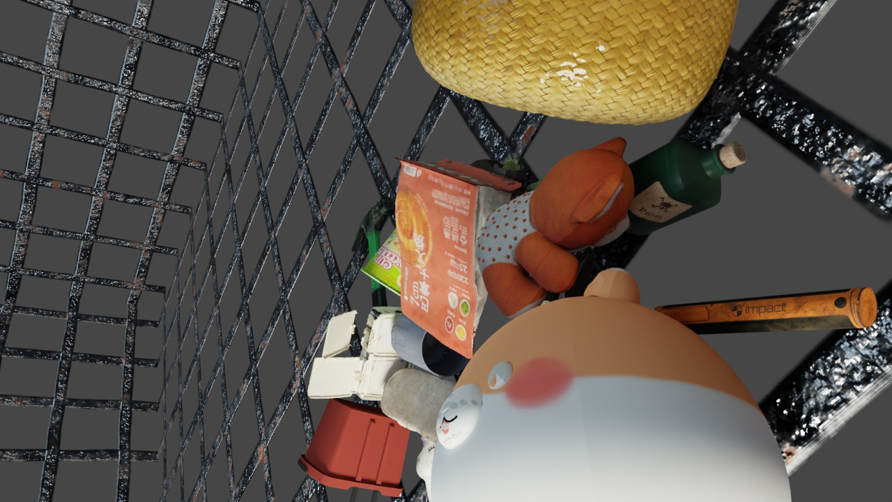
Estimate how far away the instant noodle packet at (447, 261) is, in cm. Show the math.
Opposite edges: (469, 165), (422, 329)
True size ≈ 21.2 cm
Size in the image = √((469 − 422)² + (329 − 165)²) = 171 px
Focal length ≈ 640 px
Depth = focal length × true size / size in the image = 640 × 21.2 / 171 = 79.3 cm
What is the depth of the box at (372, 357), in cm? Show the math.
Opposite edges: (311, 366), (409, 366)
True size ≈ 14.6 cm
Size in the image = 409 − 311 = 98 px
Depth = focal length × true size / size in the image = 640 × 14.6 / 98 = 95.3 cm
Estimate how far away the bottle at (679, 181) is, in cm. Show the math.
Opposite edges: (629, 208), (745, 158)
True size ≈ 11.9 cm
Size in the image = √((745 − 629)² + (208 − 158)²) = 126 px
Depth = focal length × true size / size in the image = 640 × 11.9 / 126 = 60.4 cm
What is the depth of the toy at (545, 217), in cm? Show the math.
Opposite edges: (484, 286), (631, 173)
True size ≈ 17.7 cm
Size in the image = √((631 − 484)² + (286 − 173)²) = 185 px
Depth = focal length × true size / size in the image = 640 × 17.7 / 185 = 61.2 cm
